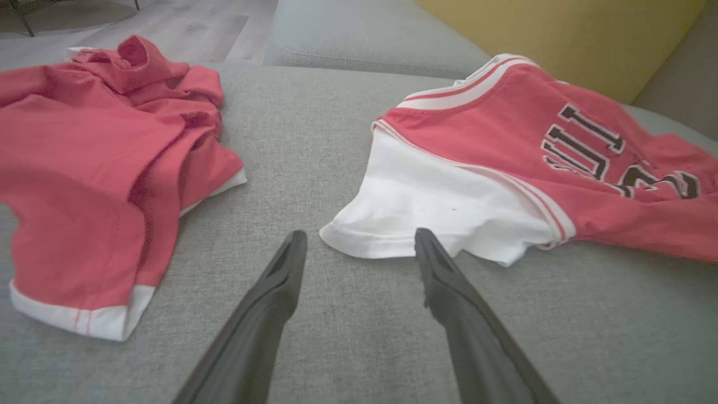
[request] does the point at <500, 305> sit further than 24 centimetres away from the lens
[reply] No
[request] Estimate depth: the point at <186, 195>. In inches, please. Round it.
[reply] 6
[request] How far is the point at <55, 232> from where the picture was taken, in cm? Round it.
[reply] 11
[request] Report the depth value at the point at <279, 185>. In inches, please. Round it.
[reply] 7
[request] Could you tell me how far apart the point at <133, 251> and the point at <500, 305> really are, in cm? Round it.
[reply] 19
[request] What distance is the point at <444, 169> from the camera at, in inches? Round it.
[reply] 8
